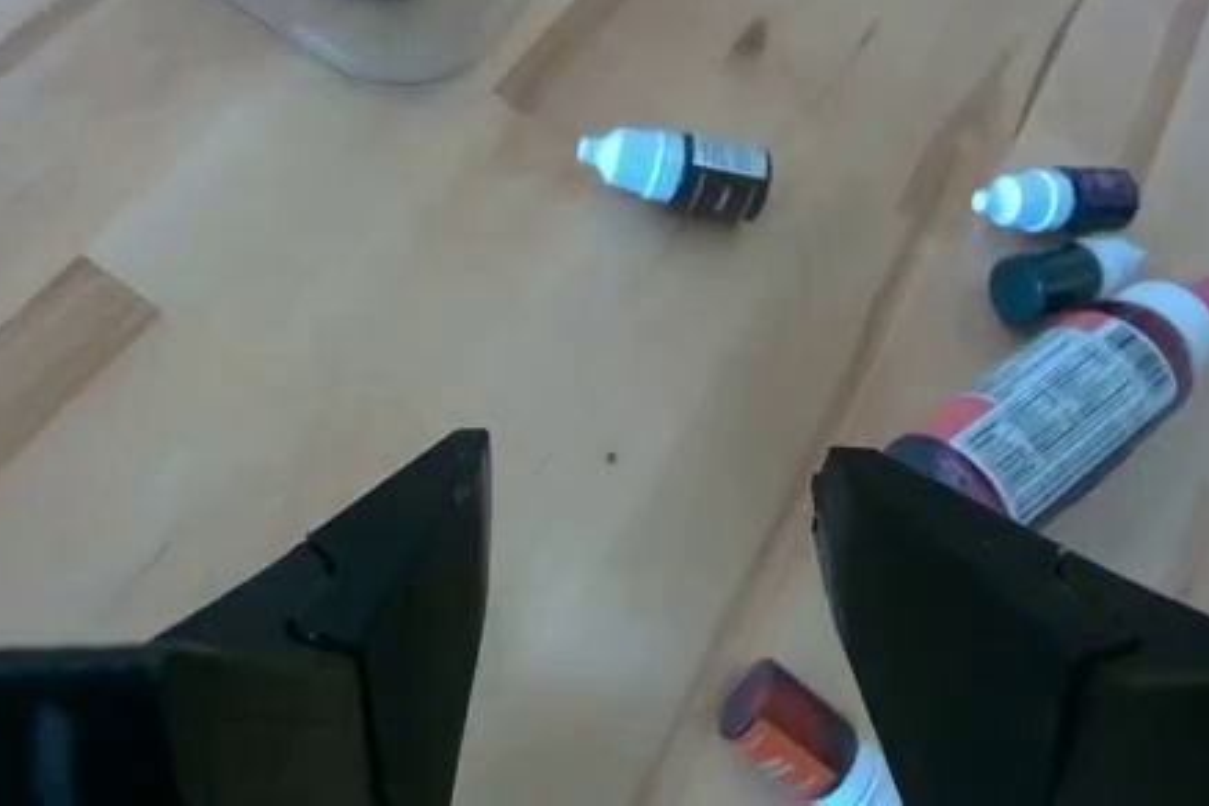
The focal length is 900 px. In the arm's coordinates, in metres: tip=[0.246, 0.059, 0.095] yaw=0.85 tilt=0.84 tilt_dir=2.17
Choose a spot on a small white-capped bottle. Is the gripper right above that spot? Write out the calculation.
Small white-capped bottle: at (694, 172)
Where the gripper would land: (517, 596)
Error right in the image ≈ 0.037 m
Error up in the image ≈ 0.099 m
Image right, in the arm's axes = (cos(yaw), sin(yaw)) = (cos(0.85), sin(0.85)) = (0.660, 0.751)
Image up, in the arm's axes = (-sin(yaw), cos(yaw)) = (-0.751, 0.660)
Move = error right × image right + error up × image up = 0.037 × (0.660, 0.751) + 0.099 × (-0.751, 0.660) = (-0.050, 0.093) m
Target = tip + move = (0.246, 0.059) + (-0.050, 0.093) = (0.196, 0.152) m
Distance to move = √((-0.050)² + 0.093²) = 0.106 m
Lined up (within 0.02 m)? 0.106 ≥ 0.02, so no
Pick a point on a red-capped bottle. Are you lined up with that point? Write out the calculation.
Red-capped bottle: at (1030, 437)
Where the gripper would land: (517, 596)
Error right in the image ≈ 0.108 m
Error up in the image ≈ 0.033 m
Image right, in the arm's axes = (cos(yaw), sin(yaw)) = (cos(0.85), sin(0.85)) = (0.660, 0.751)
Image up, in the arm's axes = (-sin(yaw), cos(yaw)) = (-0.751, 0.660)
Move = error right × image right + error up × image up = 0.108 × (0.660, 0.751) + 0.033 × (-0.751, 0.660) = (0.046, 0.103) m
Target = tip + move = (0.246, 0.059) + (0.046, 0.103) = (0.292, 0.162) m
Distance to move = √(0.046² + 0.103²) = 0.113 m
Lined up (within 0.02 m)? 0.113 ≥ 0.02, so no
